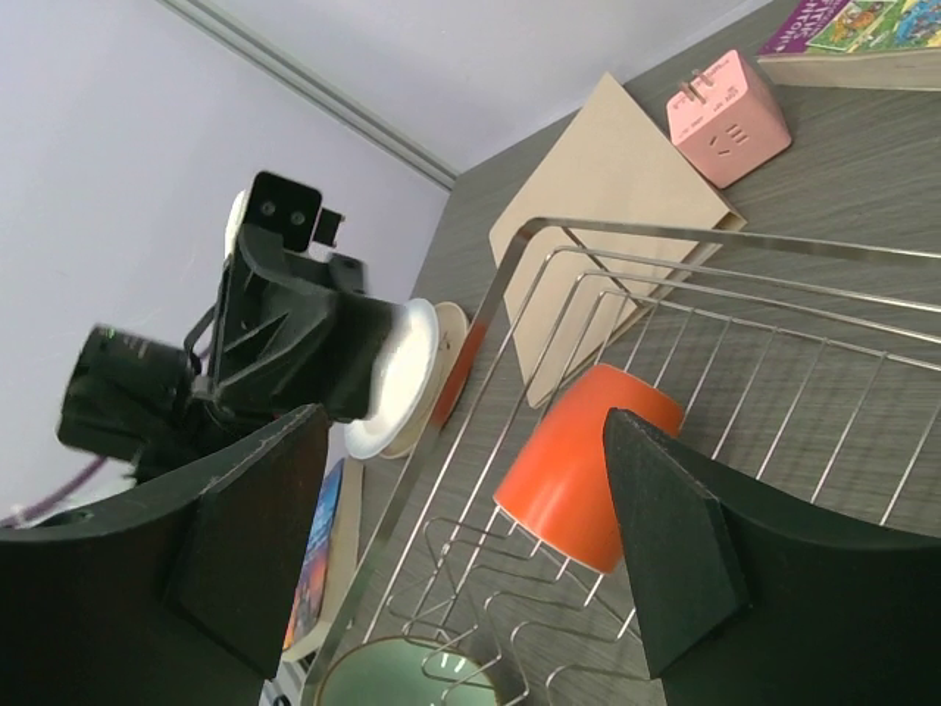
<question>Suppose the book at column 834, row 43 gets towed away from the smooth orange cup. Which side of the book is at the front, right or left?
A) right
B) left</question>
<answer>A</answer>
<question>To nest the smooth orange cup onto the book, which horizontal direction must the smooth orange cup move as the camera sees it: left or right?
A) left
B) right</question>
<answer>B</answer>
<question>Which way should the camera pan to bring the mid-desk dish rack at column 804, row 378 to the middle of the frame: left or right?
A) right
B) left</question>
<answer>A</answer>
